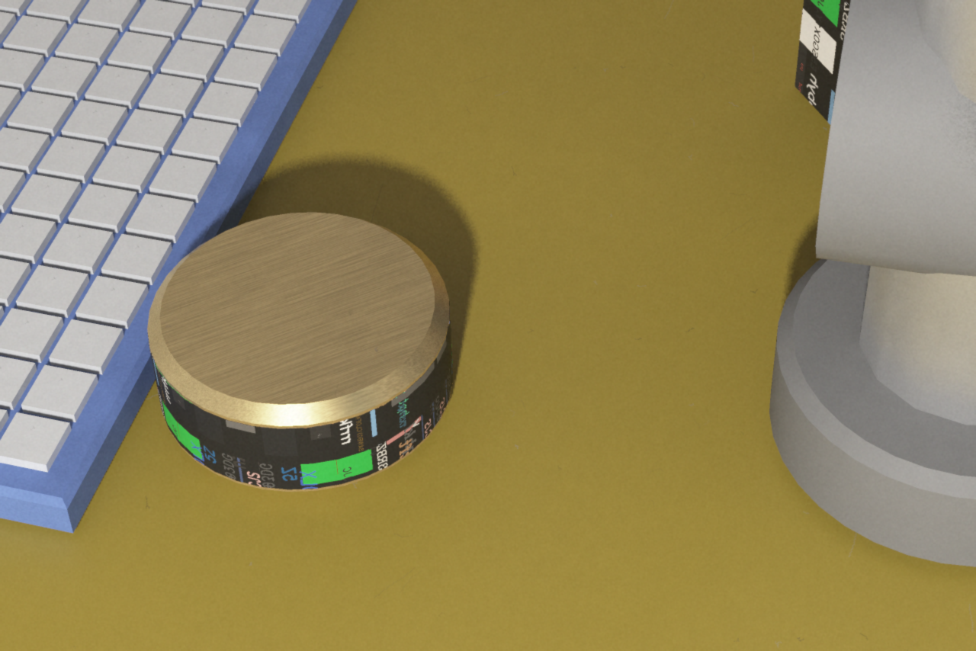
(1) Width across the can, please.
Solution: about 83 mm
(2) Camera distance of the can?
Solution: about 568 mm
